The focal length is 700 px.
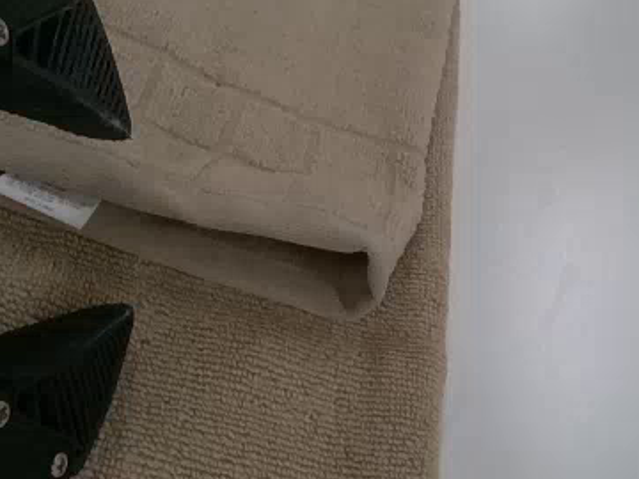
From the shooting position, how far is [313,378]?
21.9 cm

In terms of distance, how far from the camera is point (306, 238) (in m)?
0.228

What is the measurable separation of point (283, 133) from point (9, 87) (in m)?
0.127

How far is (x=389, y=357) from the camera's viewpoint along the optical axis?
230 mm

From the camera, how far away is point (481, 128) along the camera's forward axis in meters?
0.324

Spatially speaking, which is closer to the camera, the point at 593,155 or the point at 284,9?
the point at 284,9

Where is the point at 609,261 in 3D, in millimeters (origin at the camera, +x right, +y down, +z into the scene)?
(132, 10, 310)

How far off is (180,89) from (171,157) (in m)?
0.032

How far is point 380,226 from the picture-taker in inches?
9.63

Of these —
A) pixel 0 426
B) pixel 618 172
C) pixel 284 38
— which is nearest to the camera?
pixel 0 426

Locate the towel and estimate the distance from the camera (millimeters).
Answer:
(279,29), 290 millimeters

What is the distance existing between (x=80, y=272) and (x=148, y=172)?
1.46 inches

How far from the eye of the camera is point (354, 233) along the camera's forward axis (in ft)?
0.762

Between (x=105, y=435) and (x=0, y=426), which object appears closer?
(x=0, y=426)

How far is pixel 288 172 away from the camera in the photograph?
250 millimetres

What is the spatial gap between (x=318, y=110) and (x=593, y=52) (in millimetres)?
208

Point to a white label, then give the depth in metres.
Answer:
(48, 201), 0.214 metres

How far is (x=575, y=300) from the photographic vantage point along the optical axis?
291 millimetres

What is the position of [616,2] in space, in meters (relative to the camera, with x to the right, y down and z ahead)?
(0.191, -0.153, 0.430)
